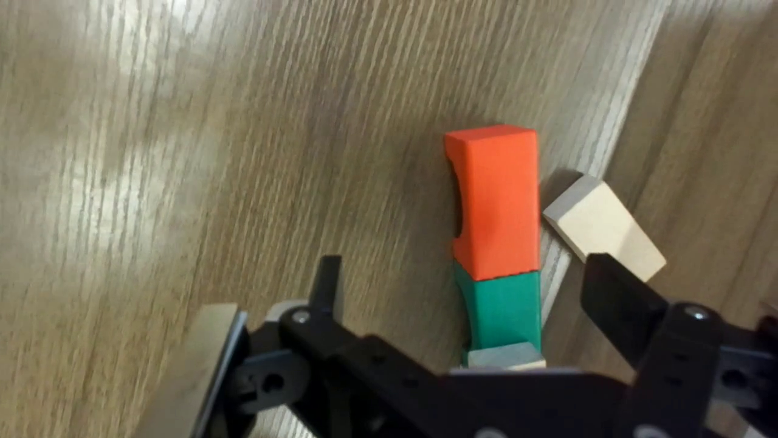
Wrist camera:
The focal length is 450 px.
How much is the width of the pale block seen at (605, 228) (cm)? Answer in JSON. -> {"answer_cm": 3.1}
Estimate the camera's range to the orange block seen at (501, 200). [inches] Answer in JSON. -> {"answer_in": 7.1}
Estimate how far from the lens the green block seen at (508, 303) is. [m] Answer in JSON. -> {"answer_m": 0.195}
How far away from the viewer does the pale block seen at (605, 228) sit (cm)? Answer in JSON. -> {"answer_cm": 21.0}
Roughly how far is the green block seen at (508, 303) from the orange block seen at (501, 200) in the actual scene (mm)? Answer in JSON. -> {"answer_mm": 47}
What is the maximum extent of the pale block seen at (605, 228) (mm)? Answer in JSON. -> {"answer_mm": 64}
